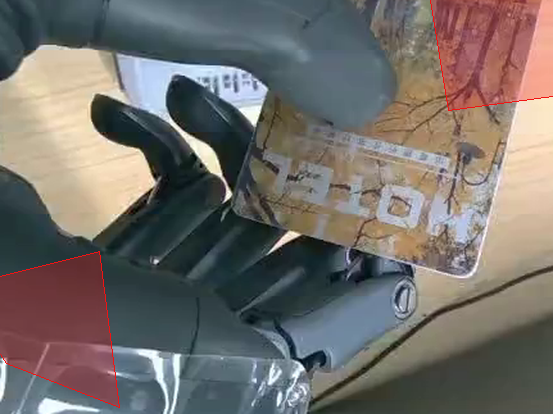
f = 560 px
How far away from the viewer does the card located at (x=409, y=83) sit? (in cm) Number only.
11.6

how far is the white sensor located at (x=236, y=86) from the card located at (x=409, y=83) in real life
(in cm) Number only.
12.6

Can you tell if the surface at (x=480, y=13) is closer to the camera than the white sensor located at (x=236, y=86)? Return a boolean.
true

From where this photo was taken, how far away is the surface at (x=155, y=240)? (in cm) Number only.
15.4

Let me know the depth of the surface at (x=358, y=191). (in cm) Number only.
12.1

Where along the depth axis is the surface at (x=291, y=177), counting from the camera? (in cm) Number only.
12.6

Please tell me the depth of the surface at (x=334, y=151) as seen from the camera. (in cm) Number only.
12.2

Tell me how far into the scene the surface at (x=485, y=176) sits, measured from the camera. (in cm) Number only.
11.2

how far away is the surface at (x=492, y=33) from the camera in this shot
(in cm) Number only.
11.2

